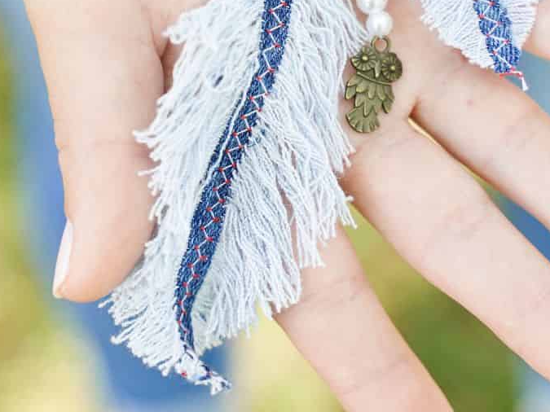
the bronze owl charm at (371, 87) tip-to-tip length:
1.8 cm
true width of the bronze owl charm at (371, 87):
0.9 cm
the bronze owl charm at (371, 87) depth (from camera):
38.7 cm
